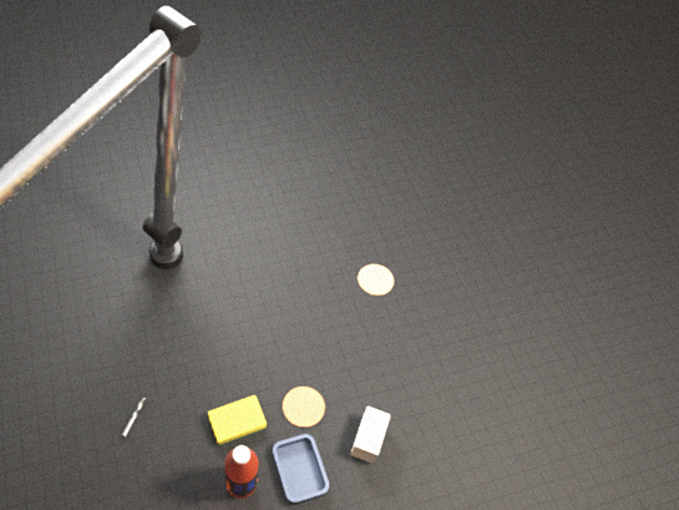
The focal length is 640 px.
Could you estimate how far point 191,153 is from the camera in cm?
175.8

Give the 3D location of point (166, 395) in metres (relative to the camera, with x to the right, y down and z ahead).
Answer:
(-0.376, 0.306, 1.358)

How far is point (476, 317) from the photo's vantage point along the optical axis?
1578 millimetres

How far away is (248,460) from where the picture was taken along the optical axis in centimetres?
113.8

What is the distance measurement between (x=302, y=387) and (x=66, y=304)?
581 millimetres

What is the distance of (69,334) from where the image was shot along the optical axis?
1.41 m

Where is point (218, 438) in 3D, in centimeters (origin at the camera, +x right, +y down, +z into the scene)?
(-24.9, 37.8, 129.3)

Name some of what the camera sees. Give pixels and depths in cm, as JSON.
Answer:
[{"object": "sponge", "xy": [237, 420], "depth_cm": 132.0}, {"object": "tray", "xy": [300, 469], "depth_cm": 130.6}, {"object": "coaster", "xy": [303, 407], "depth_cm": 138.3}]

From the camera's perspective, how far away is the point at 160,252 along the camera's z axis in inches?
59.31

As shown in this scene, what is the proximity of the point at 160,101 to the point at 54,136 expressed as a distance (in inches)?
8.96

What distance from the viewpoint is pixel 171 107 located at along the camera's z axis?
1.20m

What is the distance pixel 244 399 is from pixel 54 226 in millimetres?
676

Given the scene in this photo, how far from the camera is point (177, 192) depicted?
167.6 cm

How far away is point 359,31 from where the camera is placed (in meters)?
2.15

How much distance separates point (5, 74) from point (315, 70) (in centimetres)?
92.5
